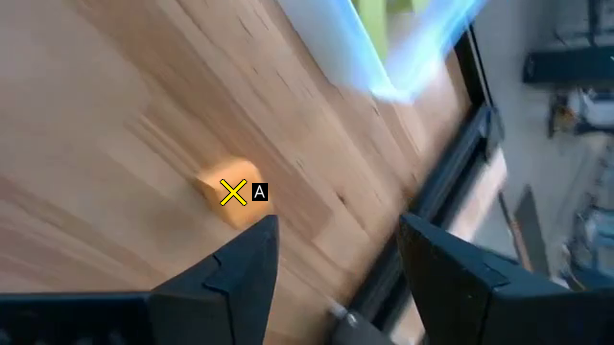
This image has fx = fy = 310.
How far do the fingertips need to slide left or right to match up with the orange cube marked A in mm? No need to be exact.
59 mm to the left
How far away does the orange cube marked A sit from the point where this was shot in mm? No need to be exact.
188 mm
